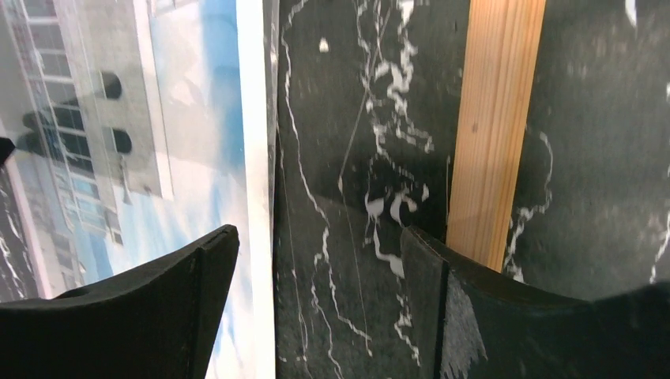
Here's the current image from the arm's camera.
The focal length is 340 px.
What lateral offset separates the pane @ <47, 37> from the gripper's fingertips? Answer in meters.
Left: 0.183 m.

how far do the fingers have to go forward to get to the pane @ <47, 37>
Answer in meters.
Roughly 0.146 m.

